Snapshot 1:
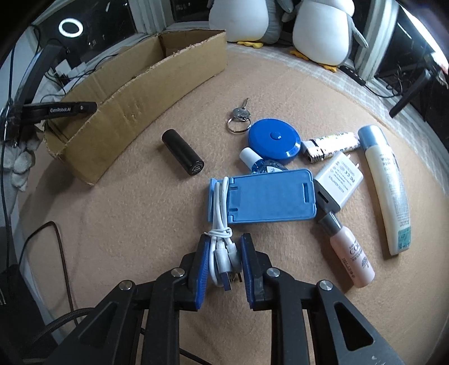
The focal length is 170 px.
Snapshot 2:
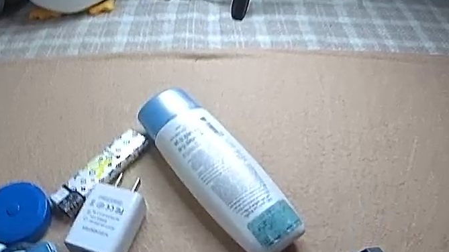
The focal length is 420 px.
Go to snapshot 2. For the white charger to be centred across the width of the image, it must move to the right.
